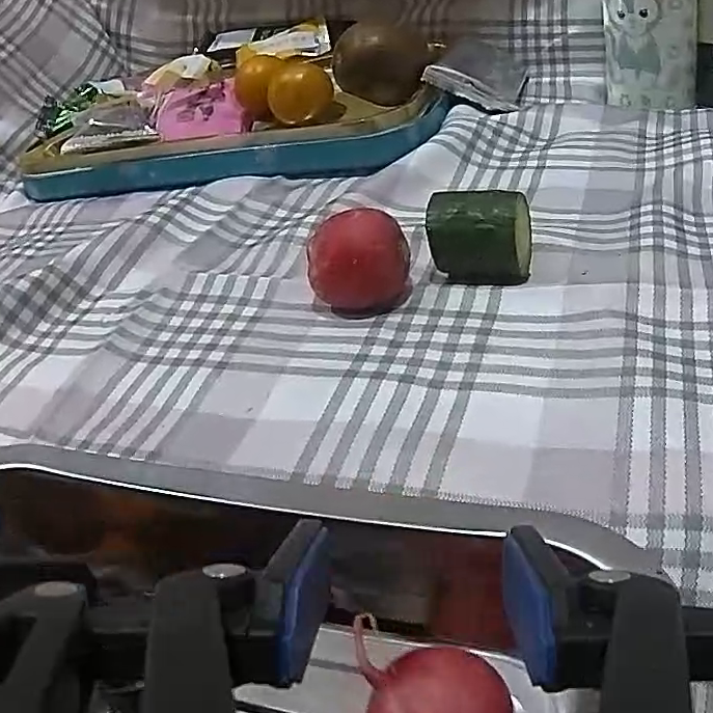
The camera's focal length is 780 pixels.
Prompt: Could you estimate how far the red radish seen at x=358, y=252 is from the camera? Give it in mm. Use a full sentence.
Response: The red radish seen at x=358, y=252 has a depth from the camera of 295 mm.

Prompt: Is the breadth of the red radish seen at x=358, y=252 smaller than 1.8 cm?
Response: No

